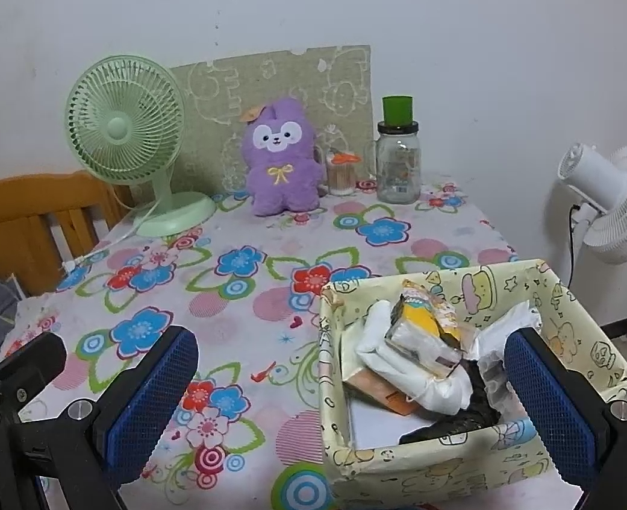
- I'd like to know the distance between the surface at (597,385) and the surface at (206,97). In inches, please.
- 30.4in
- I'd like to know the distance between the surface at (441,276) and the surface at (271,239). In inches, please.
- 13.5in
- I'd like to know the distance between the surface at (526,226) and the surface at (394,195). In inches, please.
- 17.2in
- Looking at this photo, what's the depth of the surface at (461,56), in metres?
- 0.635m
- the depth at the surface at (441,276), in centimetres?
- 28.8cm
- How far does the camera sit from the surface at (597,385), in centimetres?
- 19.0cm
